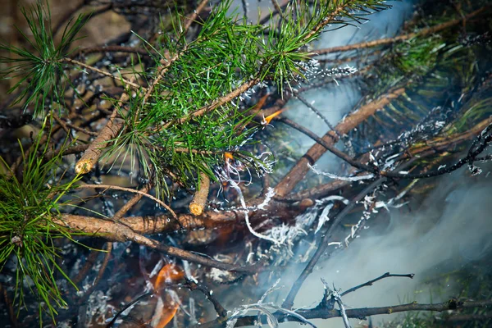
what depth is the thin stick near (142,240) at

about 73.1 centimetres

What's the range from the camera to the small flame near (167,275)?

about 88.3 centimetres

